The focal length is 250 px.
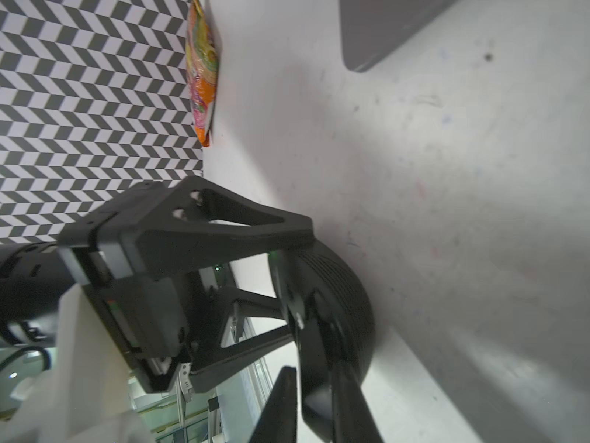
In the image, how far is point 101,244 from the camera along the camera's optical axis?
8.4 cm

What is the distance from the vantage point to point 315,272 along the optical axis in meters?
0.105

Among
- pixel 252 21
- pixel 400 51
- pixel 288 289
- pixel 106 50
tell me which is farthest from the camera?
pixel 106 50

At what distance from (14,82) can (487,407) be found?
2.073ft

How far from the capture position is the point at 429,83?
0.081 m

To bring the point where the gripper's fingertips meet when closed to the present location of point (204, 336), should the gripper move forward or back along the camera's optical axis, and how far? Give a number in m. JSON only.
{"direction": "forward", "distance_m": 0.050}

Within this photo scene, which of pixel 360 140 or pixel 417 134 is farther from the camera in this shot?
pixel 360 140

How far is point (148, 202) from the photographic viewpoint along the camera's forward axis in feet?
0.334

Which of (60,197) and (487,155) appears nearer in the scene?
(487,155)

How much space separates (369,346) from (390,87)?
0.093 m

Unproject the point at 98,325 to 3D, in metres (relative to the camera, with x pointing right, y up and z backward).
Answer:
(-0.079, -0.039, -0.095)

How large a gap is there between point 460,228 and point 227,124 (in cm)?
26.9

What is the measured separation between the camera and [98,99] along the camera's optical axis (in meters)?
0.431

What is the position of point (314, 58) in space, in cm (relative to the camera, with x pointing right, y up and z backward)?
(1.0, 8.0, -13.3)

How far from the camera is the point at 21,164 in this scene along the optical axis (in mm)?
426

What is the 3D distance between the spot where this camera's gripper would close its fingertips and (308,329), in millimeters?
16

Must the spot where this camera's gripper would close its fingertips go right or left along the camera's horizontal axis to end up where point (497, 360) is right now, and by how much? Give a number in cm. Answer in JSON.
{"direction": "right", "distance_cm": 5.6}

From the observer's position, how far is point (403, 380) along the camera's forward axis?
10.0cm

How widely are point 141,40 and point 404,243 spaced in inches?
21.11

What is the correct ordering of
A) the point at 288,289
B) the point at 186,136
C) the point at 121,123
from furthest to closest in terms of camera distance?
1. the point at 186,136
2. the point at 121,123
3. the point at 288,289

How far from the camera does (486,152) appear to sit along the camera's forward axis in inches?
2.72

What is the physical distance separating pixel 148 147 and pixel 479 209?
58.3 cm

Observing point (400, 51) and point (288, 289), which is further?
point (288, 289)

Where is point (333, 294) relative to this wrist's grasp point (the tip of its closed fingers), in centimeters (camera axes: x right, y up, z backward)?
(1.4, 2.6, -0.5)

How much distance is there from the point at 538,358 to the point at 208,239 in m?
0.103

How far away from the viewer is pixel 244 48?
0.224 metres

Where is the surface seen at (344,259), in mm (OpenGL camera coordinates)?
(24, -18, -123)
